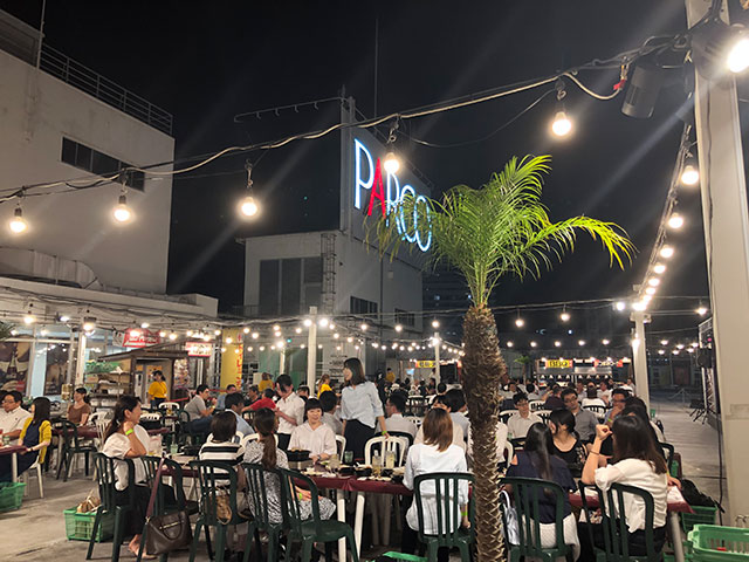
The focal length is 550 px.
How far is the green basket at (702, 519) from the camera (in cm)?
521.1
